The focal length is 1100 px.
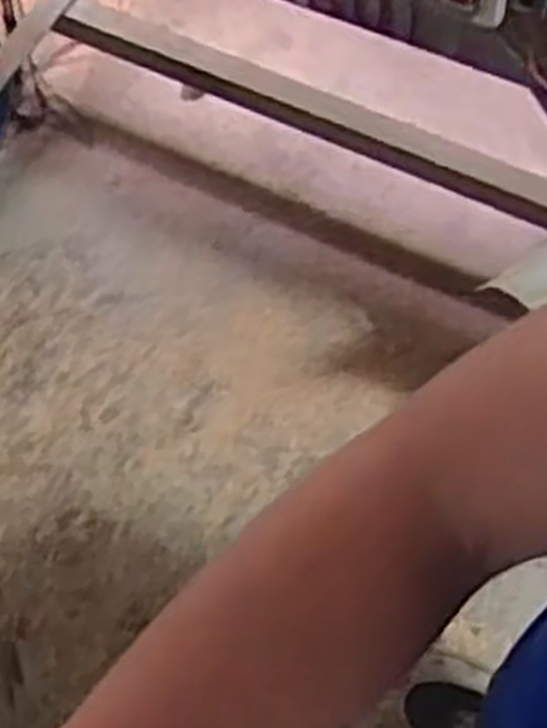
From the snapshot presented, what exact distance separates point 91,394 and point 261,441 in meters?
0.265

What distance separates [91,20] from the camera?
1.902 metres

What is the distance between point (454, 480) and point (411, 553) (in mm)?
29

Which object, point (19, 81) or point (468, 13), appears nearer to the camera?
point (468, 13)

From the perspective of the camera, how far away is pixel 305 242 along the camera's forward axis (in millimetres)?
1766

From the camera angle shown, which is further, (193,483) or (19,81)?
(19,81)

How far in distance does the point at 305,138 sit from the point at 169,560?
2.305 feet

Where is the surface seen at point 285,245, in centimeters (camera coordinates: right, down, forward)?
(2.1, -18.2, 175.8)

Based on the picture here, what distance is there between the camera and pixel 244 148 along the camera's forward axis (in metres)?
1.830

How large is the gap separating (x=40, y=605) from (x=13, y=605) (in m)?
0.034

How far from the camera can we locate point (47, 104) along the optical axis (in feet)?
6.383

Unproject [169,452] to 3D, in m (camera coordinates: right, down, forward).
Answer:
(-0.147, 0.129, 1.589)

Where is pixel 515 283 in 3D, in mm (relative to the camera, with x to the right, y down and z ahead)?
(224, -73, 1018)

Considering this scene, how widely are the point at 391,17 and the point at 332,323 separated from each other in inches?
30.95

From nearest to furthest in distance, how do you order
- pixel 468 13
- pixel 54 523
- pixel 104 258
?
pixel 468 13 → pixel 54 523 → pixel 104 258

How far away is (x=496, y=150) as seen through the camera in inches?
63.51

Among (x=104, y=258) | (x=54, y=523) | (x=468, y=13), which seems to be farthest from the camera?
(x=104, y=258)

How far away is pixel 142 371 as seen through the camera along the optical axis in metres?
1.648

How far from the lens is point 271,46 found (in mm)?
1961

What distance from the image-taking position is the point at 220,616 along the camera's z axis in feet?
1.188

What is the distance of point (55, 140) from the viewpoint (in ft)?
6.234

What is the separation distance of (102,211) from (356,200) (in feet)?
1.344

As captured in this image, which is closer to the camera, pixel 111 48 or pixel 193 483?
pixel 193 483
